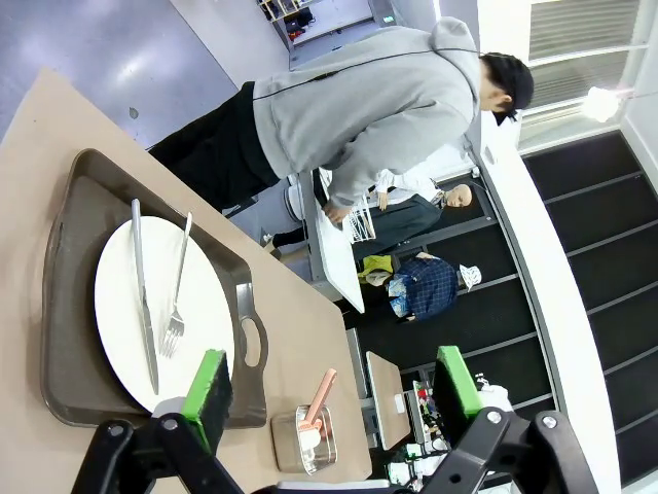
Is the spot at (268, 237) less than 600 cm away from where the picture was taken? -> yes
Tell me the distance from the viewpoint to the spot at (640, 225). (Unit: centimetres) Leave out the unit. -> 302.7
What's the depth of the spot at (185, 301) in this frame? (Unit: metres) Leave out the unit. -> 0.467
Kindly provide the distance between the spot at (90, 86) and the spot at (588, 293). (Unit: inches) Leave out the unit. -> 170.5
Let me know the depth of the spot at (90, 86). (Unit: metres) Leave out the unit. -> 1.386
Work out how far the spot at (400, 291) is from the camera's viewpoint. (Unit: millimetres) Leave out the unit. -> 3238
